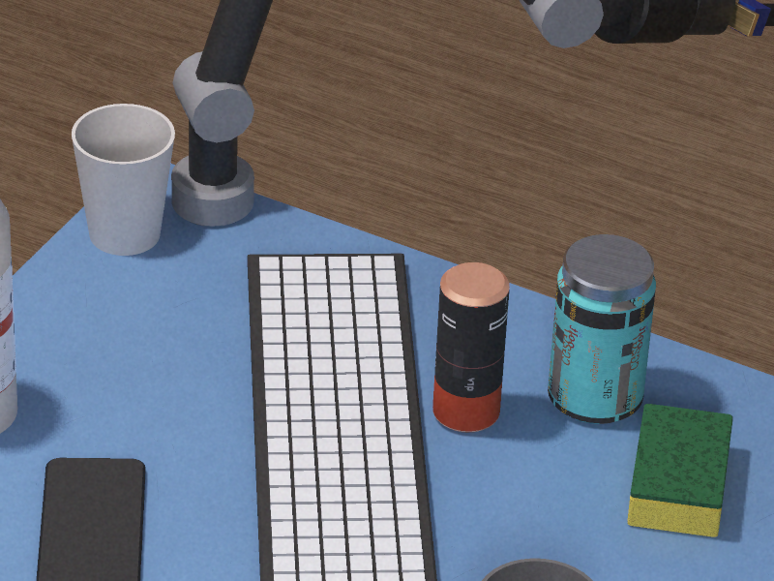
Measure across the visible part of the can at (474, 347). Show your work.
True size ≈ 5.2 cm
Endpoints: (436, 344), (504, 350)
Size in pixels = sqrt((504 - 436)^2 + (350 - 344)^2) = 68 px
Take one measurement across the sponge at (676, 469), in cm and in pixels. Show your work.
True size ≈ 6.9 cm
Endpoints: (635, 464), (725, 476)
Size in pixels = sqrt((725 - 635)^2 + (476 - 464)^2) = 91 px
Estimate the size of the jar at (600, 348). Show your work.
True size ≈ 15.1 cm
Endpoints: (593, 423), (611, 234)
Size in pixels = sqrt((611 - 593)^2 + (423 - 234)^2) = 190 px
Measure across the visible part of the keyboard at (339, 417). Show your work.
True size ≈ 13.0 cm
Endpoints: (253, 421), (420, 414)
Size in pixels = sqrt((420 - 253)^2 + (421 - 414)^2) = 167 px
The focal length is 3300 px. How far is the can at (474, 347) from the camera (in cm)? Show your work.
Depth = focal length * true size / size in pixels = 3300 * 5.2 / 68 = 252.4 cm
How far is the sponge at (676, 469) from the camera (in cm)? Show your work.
Depth = focal length * true size / size in pixels = 3300 * 6.9 / 91 = 250.2 cm
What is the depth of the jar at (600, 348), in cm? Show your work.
Depth = focal length * true size / size in pixels = 3300 * 15.1 / 190 = 262.3 cm
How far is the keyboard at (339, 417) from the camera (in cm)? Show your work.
Depth = focal length * true size / size in pixels = 3300 * 13.0 / 167 = 256.9 cm
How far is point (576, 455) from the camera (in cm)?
256.8
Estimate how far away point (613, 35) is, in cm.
271.1
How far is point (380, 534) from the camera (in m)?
2.46
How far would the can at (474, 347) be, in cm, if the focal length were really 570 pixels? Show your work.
Depth = focal length * true size / size in pixels = 570 * 5.2 / 68 = 43.6 cm
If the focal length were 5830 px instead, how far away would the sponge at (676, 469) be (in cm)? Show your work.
Depth = focal length * true size / size in pixels = 5830 * 6.9 / 91 = 442.1 cm
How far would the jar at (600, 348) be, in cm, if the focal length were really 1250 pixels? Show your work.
Depth = focal length * true size / size in pixels = 1250 * 15.1 / 190 = 99.3 cm
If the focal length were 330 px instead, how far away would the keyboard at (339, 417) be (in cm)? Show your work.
Depth = focal length * true size / size in pixels = 330 * 13.0 / 167 = 25.7 cm
